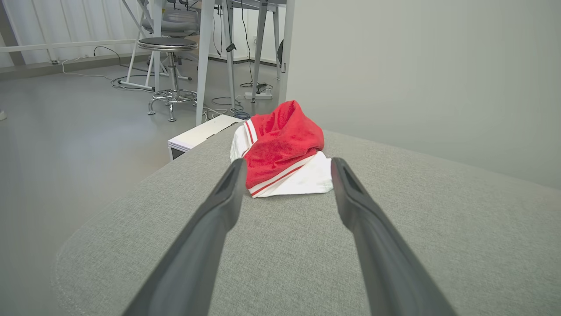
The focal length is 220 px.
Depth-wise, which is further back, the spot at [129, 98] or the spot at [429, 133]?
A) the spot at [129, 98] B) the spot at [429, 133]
A
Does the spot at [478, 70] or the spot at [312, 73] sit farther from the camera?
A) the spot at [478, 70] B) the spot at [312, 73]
B
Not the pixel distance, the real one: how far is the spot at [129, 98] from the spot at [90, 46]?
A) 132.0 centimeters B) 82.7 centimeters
A
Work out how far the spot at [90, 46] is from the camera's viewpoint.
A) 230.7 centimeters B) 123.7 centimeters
A
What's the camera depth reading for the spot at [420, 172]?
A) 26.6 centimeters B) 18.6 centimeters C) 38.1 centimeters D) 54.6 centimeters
C
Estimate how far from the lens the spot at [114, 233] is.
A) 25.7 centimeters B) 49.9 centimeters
A
